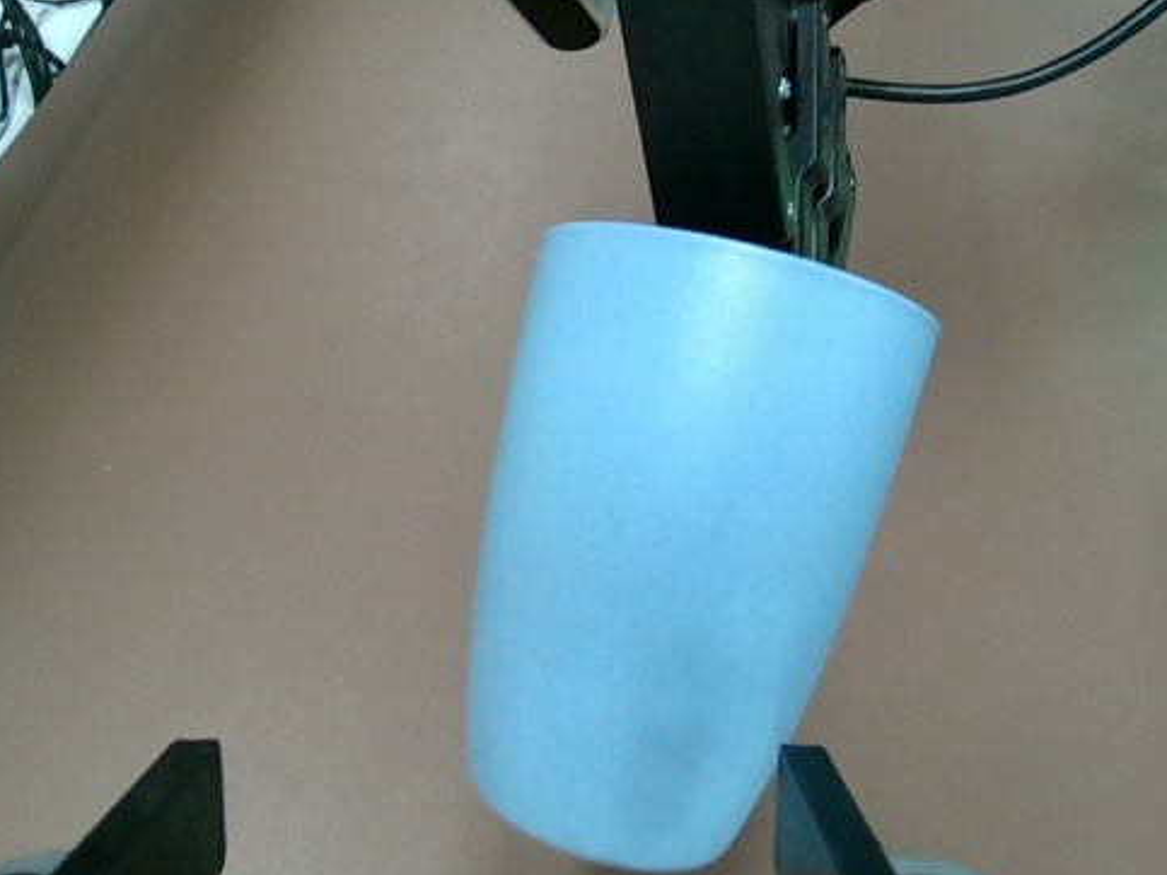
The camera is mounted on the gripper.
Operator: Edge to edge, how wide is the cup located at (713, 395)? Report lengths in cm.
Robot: About 7.0 cm
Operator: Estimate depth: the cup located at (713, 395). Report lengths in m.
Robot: About 0.153 m
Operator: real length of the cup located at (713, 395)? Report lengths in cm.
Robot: About 11.3 cm
